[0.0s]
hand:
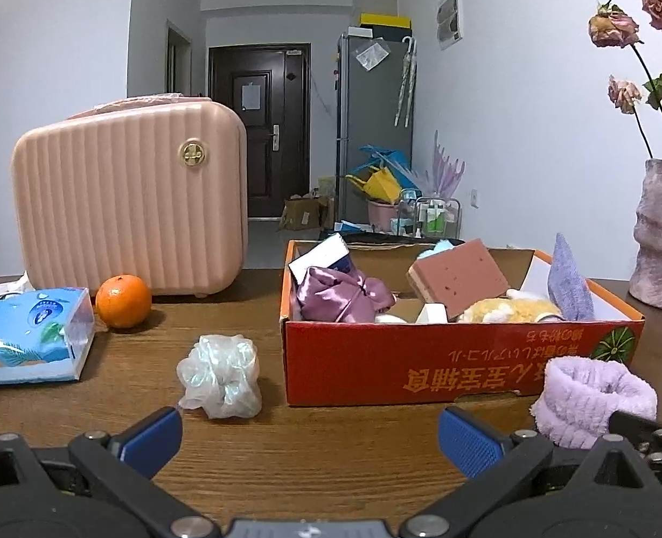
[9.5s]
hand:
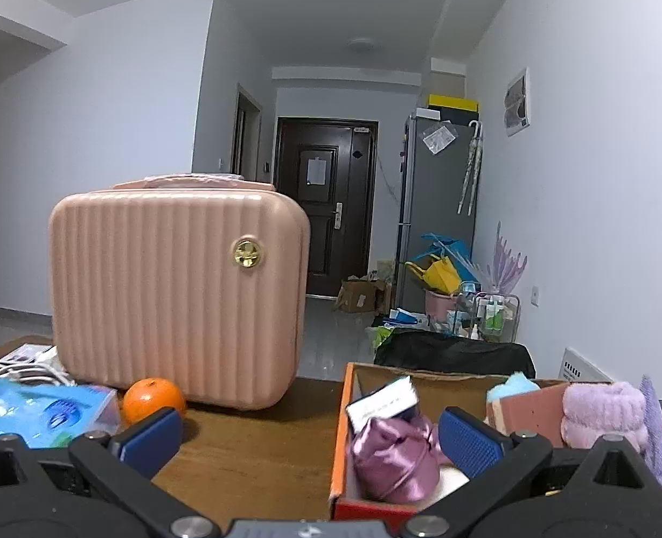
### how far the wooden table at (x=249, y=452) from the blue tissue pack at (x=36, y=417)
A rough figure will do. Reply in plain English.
The Euclidean distance from the wooden table at (x=249, y=452) to the blue tissue pack at (x=36, y=417) measures 20cm.

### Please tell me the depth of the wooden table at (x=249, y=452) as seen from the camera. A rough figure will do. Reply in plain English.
The camera is separated from the wooden table at (x=249, y=452) by 34cm.

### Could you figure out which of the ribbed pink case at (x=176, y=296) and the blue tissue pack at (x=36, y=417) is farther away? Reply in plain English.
Between the blue tissue pack at (x=36, y=417) and the ribbed pink case at (x=176, y=296), the one that lies farther from the camera is the ribbed pink case.

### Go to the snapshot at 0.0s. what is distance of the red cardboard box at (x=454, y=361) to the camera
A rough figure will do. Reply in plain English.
The scene depth at the red cardboard box at (x=454, y=361) is 28cm.

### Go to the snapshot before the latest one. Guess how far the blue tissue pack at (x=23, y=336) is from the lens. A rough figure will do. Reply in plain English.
Along the camera's viewing axis, the blue tissue pack at (x=23, y=336) is 27cm out.

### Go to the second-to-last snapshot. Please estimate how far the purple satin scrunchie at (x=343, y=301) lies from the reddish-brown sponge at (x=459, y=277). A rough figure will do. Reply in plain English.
In the real scene, the purple satin scrunchie at (x=343, y=301) and the reddish-brown sponge at (x=459, y=277) are separated by 15cm, point to point.

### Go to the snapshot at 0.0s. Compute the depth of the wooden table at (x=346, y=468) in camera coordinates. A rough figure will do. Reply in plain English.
The wooden table at (x=346, y=468) is at a depth of 23cm.

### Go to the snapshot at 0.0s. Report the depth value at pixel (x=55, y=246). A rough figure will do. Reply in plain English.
Pixel (x=55, y=246) appears at a camera distance of 42cm.

